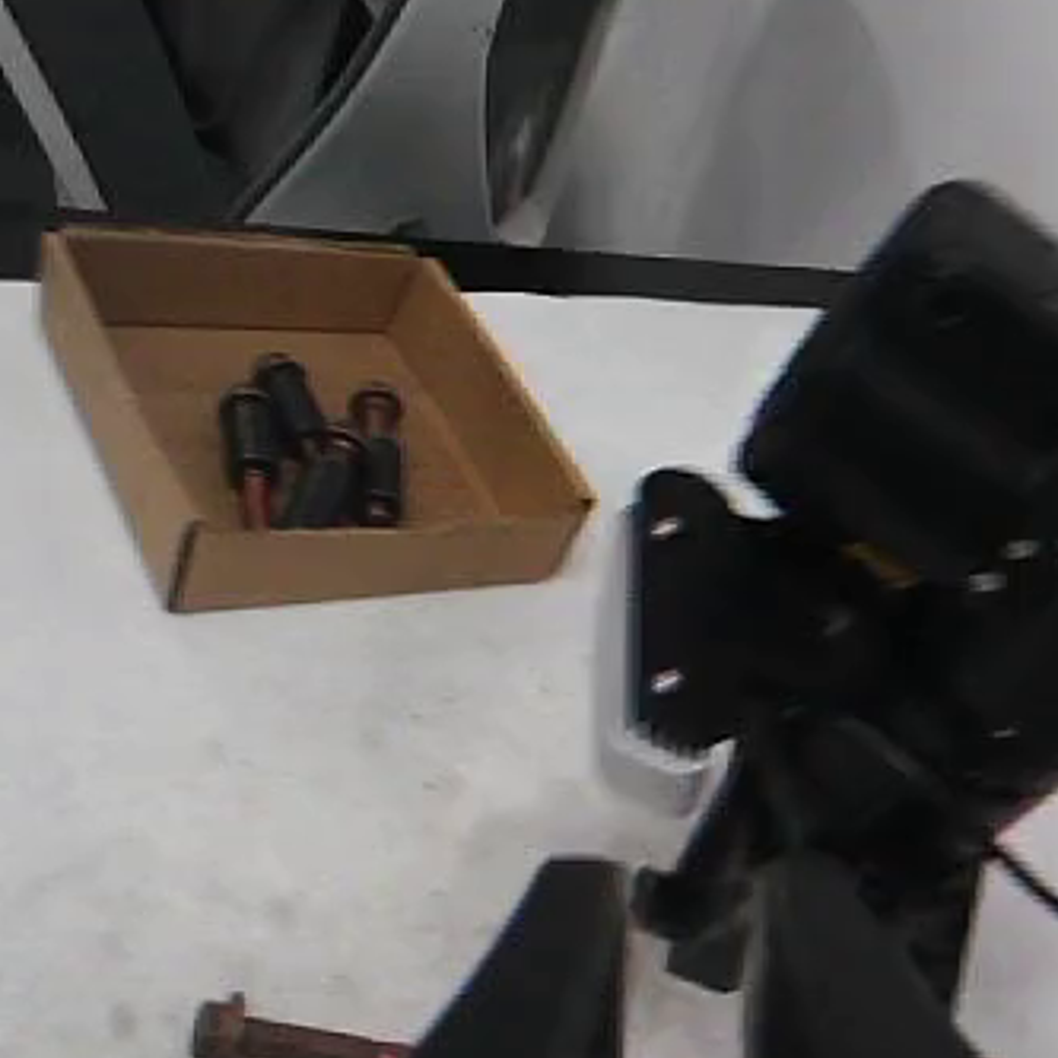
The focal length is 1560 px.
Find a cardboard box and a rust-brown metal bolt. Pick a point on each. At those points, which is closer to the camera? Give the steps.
Cardboard box: pixel (157, 316), depth ~ 60.4 cm
Rust-brown metal bolt: pixel (227, 1037), depth ~ 39.1 cm
Compare the depths: 39.1 < 60.4
Closer: rust-brown metal bolt
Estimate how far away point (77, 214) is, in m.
0.638
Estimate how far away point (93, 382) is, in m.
0.538
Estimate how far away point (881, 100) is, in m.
1.106
